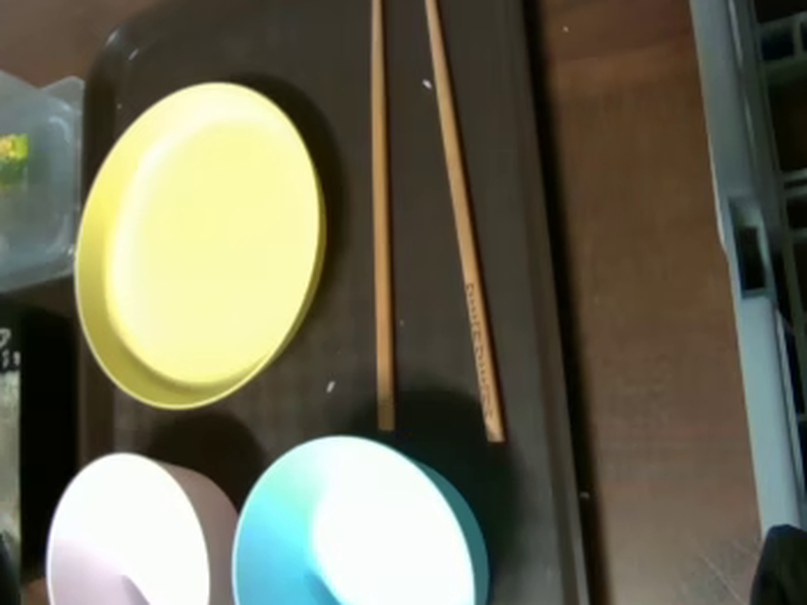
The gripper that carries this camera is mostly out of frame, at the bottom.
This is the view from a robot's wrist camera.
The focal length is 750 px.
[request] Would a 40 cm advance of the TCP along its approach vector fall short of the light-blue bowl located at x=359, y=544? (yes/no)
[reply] no
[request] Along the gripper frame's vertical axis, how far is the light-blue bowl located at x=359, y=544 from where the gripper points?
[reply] down by 17.4 cm
